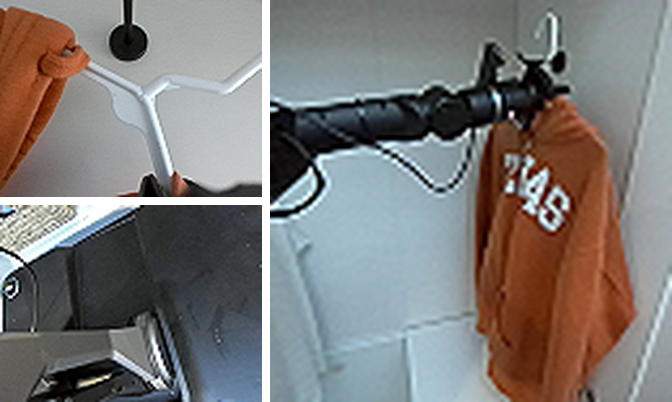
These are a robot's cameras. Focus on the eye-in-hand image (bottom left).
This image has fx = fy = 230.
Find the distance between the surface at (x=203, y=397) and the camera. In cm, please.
37.6 cm.
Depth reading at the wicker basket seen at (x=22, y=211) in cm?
63.9 cm.
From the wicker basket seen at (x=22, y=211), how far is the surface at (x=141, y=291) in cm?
45.5 cm.
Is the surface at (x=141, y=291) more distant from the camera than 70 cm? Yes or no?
No.
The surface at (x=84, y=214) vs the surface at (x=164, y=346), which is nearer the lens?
The surface at (x=164, y=346).
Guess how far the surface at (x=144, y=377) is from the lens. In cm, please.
30.6 cm.
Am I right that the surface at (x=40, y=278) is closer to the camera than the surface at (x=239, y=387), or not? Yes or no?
No.
